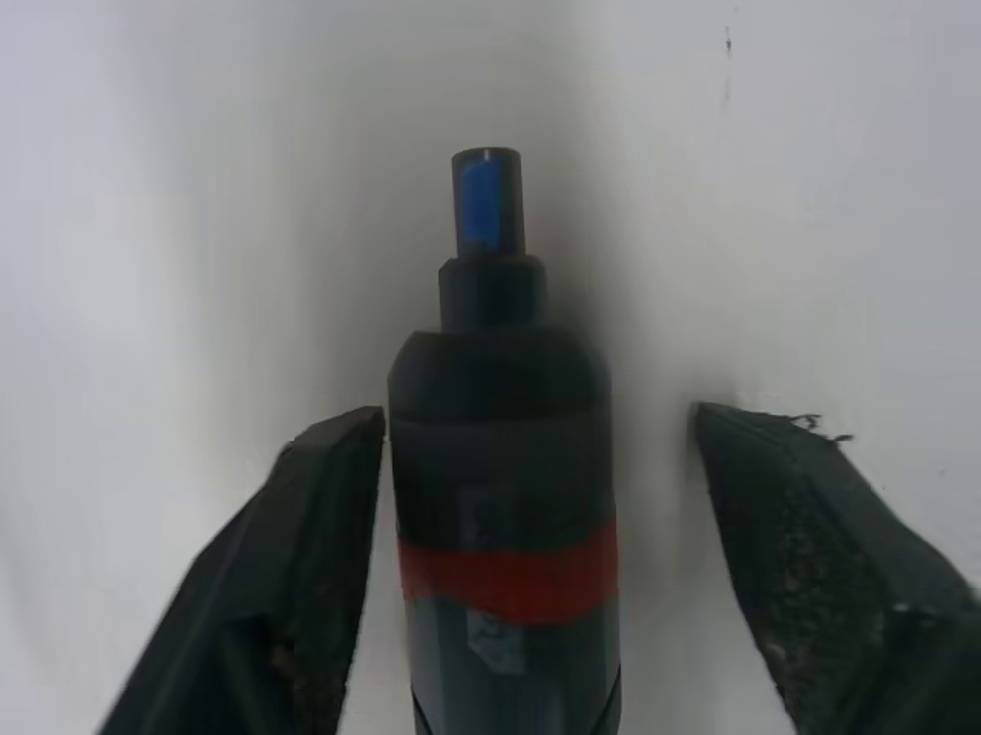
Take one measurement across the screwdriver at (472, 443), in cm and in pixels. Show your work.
True size: about 3.3 cm
Endpoints: (390, 447), (613, 438)
Apparent size = sqrt((613 - 390)^2 + (447 - 438)^2) = 223 px
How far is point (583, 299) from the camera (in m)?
0.102
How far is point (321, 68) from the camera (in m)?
0.101
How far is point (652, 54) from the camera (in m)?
0.095
